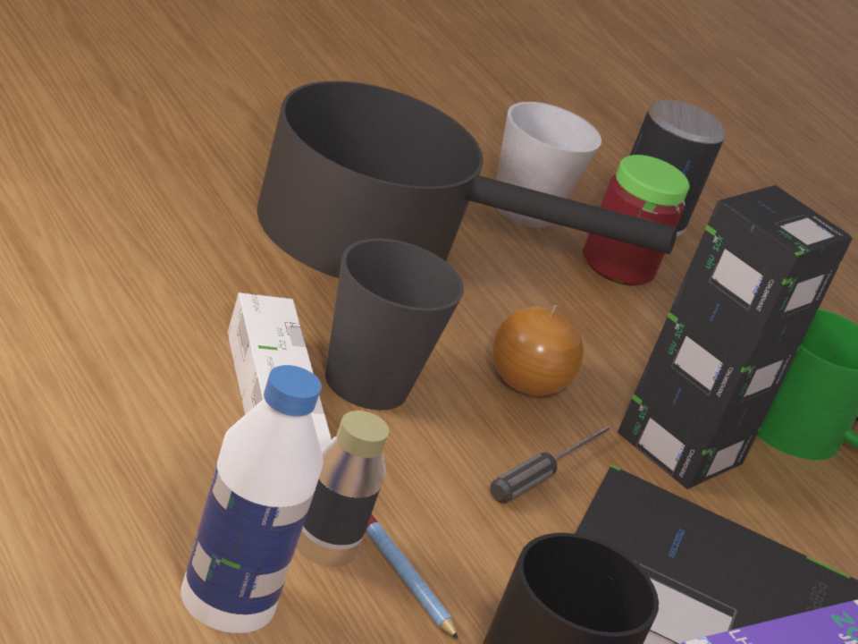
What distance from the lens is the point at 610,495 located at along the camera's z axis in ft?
4.00

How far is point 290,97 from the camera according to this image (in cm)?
143.1

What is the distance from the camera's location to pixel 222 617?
1.03 metres

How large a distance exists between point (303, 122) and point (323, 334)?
233 mm

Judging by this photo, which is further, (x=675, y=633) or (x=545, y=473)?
(x=545, y=473)

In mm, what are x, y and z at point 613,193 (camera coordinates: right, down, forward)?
(158, -109, 1500)

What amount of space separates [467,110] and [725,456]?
556 millimetres

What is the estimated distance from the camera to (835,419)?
1.36 m

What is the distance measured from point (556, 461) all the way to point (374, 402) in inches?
5.51

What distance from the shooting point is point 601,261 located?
1.52m

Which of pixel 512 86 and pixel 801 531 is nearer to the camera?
pixel 801 531

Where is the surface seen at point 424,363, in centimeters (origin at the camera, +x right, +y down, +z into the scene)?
(-0.4, 3.0, 126.1)

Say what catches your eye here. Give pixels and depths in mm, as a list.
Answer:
- pen [410, 577]: 1112 mm
- cup [542, 158]: 1523 mm

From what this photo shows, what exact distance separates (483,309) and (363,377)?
0.21m

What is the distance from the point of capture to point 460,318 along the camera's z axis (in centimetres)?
140.7

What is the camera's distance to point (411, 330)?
1219 mm

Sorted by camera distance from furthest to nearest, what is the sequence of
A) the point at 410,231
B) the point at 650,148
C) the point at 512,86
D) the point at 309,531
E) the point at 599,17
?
the point at 599,17 → the point at 512,86 → the point at 650,148 → the point at 410,231 → the point at 309,531

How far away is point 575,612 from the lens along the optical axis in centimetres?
105.0
